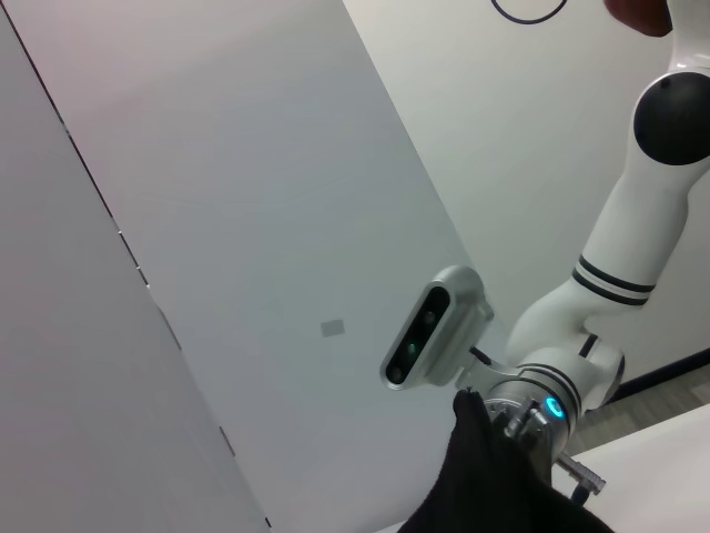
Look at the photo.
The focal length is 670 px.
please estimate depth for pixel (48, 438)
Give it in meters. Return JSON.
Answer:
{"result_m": 0.634}
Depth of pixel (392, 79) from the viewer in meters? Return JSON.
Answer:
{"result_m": 2.181}
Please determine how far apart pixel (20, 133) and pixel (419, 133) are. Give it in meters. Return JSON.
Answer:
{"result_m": 1.533}
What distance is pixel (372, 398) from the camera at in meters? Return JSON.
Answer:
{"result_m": 0.921}
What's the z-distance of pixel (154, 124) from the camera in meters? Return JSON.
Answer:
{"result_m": 0.926}
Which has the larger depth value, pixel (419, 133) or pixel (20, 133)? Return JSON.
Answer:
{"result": "pixel (419, 133)"}
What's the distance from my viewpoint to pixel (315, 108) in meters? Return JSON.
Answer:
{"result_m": 0.906}
